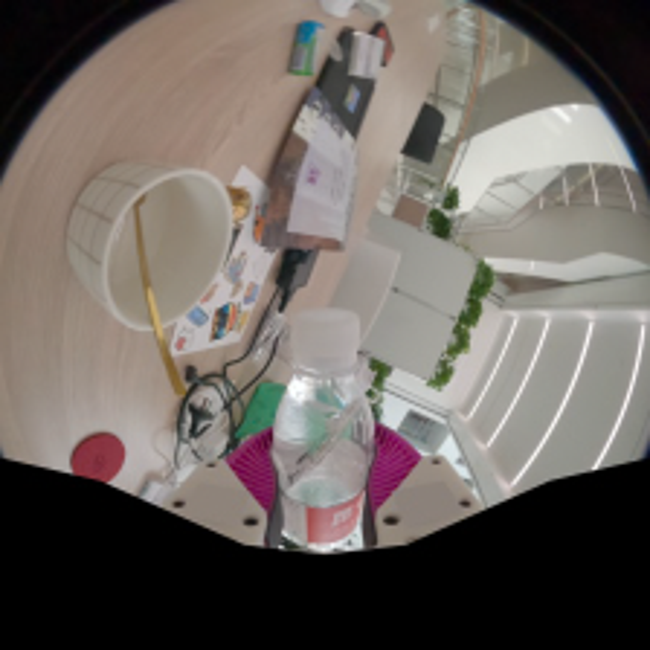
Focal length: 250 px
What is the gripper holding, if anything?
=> It is holding a clear plastic bottle with a white cap.
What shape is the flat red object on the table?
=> It is round, like a disc.
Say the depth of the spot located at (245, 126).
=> The spot located at (245, 126) sits about 6.6 in away.
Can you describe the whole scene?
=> A wide, round camera view shows a light wooden table with a white cup-like container, a gold-coloured stick, a sheet of stickers, tangled black cables and other items. A gripper with ridged magenta pads is in the foreground. Behind the table is a bright indoor space with green plants, white curved structures and strips of light.
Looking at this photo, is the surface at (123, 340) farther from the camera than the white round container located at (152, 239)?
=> Yes.
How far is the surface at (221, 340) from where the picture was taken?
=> I'd estimate 12.5 in.
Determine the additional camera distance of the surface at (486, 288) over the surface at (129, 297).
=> Roughly 94.0 in.
